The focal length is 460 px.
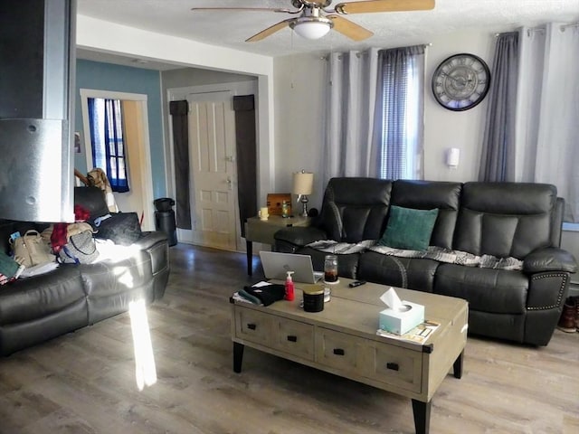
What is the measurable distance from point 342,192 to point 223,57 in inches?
67.7

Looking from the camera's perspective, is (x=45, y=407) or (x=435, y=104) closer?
(x=45, y=407)

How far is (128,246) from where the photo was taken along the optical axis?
381 centimetres

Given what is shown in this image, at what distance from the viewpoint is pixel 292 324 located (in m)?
2.48

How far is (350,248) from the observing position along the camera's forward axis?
3.90 m

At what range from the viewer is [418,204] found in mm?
3996

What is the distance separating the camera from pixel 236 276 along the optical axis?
4.79 meters

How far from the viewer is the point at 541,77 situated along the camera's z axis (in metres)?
3.62

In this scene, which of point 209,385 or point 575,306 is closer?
point 209,385

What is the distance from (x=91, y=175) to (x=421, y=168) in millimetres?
3357

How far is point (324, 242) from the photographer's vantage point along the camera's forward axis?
4.09 meters

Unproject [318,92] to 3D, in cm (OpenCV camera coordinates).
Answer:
(31, -129, 481)

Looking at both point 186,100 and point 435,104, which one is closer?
point 435,104

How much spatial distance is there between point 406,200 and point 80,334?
2.84 metres

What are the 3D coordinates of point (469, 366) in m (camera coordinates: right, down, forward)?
(1.11, 0.92, 2.85)

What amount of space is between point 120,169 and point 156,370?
400 cm

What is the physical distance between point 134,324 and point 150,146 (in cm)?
312

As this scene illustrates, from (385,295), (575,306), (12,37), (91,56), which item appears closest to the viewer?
(12,37)

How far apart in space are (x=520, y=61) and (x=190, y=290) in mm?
3441

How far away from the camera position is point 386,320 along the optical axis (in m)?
2.19

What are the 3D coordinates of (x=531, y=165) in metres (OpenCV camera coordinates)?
(1.95, -0.42, 3.72)

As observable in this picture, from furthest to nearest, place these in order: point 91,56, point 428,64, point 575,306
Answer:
point 91,56 > point 428,64 > point 575,306

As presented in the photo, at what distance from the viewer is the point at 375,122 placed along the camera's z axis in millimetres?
4402
